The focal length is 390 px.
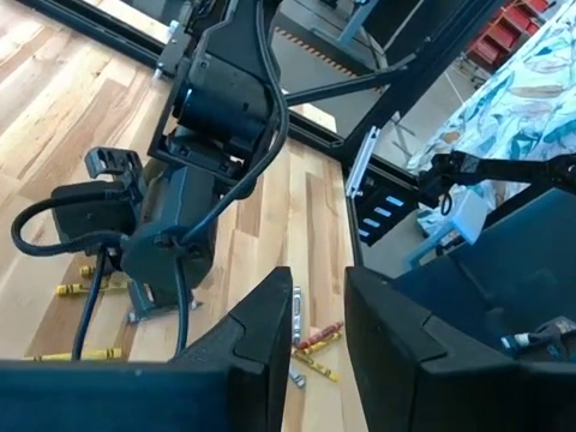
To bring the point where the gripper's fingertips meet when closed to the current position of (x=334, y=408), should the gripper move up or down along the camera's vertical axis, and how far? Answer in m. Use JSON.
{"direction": "down", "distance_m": 0.218}

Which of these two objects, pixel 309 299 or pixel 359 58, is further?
pixel 359 58

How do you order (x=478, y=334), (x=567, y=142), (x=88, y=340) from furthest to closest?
(x=567, y=142), (x=478, y=334), (x=88, y=340)

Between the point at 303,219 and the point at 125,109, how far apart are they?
33.8 centimetres

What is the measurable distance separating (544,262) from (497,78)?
5.727 ft

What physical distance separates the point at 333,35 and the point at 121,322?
4.248 metres

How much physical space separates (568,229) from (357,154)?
2.719ft

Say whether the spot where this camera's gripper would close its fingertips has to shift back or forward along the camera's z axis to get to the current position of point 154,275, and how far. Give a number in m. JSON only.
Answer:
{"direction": "forward", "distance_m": 0.163}

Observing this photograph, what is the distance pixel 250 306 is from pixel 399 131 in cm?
363.4

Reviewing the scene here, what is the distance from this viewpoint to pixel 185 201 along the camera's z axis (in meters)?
0.257

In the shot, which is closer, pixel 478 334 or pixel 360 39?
pixel 478 334

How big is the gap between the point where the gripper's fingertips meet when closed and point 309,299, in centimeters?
46.9

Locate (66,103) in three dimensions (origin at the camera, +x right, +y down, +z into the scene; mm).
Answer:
(-319, -162, 556)

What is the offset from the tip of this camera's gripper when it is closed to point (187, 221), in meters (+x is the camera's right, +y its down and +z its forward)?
(-0.073, -0.016, 0.139)

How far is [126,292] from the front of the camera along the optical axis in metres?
0.430

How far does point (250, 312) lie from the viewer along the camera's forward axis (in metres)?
0.076

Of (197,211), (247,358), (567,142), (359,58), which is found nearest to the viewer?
(247,358)

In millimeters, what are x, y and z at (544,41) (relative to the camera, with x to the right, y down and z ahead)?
(1531, -1043, 2314)

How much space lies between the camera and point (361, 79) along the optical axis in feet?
2.400

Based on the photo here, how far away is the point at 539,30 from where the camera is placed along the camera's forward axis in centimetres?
239.7

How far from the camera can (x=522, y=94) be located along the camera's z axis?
7.534 ft

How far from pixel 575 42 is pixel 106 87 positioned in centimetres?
249.3

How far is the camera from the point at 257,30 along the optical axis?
294 millimetres

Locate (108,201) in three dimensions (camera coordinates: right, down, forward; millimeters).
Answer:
(-151, -13, 324)

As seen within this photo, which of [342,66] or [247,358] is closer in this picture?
[247,358]

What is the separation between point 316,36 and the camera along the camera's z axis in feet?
12.702

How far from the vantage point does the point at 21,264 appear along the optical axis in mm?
391
